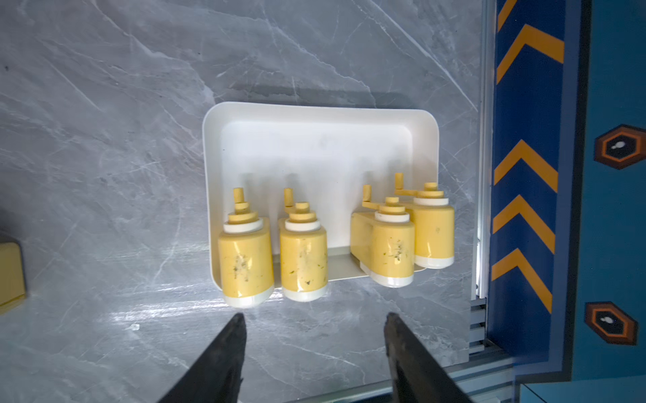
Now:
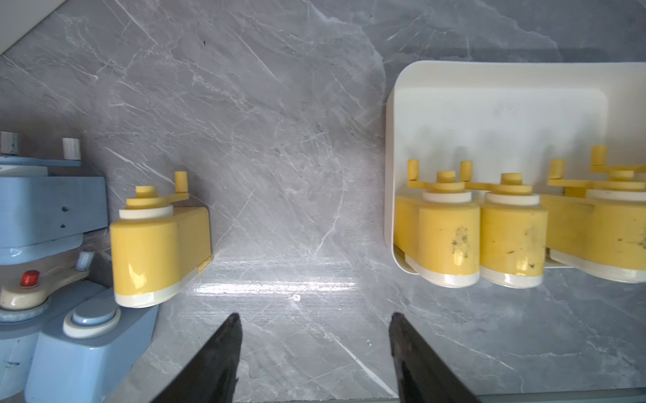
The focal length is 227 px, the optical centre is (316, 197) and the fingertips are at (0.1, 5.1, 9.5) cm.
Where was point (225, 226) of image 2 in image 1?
[43, 261]
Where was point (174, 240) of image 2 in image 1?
out of view
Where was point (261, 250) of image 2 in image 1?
[90, 282]
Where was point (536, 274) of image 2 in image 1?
[314, 289]
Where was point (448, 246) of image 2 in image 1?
[231, 272]
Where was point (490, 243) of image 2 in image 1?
[282, 265]
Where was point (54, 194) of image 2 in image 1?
out of view
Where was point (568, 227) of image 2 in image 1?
[365, 243]
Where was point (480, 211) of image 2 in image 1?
[275, 236]
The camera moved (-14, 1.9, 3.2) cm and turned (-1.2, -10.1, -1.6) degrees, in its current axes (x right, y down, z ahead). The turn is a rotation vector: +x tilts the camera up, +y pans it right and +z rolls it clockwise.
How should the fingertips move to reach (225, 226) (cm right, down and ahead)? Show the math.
Same point in image 1: (43, 261)
Lens distortion: small
Corrected for the turn = (43, 261) rotated by (1.2, 10.1, 1.6) degrees = (124, 240)
Parallax in x = 124 − 225 = -101 px
Pixels from centre = 124 − 316 = -192 px
Depth = (focal length × move right − pixels from centre × move ahead) / parallax = (227 × (-14) − (-192) × 3.2) / (-101) = (-3178 − (-614.4)) / (-101) = -2563.6 / (-101) = 25.4 cm
Right of the camera = (x − centre x) × depth / focal length = (225 − 316) × 25.4 / 227 = -10.2 cm
Down from the camera = (y − centre y) × depth / focal length = (226 − 197) × 25.4 / 227 = 3.2 cm
Offset = (right, down, depth) − fingertips = (-10.2, 3.2, 25.4) − (0.1, 5.1, 9.5) = (-10.3, -1.9, 15.9) cm
Between the fingers? no
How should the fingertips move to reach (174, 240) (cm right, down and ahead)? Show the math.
Same point in image 1: out of view, so can't triangulate
Depth ≈ 18.4 cm
Right of the camera ≈ -11.5 cm
Down from the camera ≈ 3.3 cm
Offset = (right, down, depth) − fingertips = (-11.5, 3.3, 18.4) − (0.1, 5.1, 9.5) = (-11.6, -1.8, 8.9) cm
Between the fingers? no
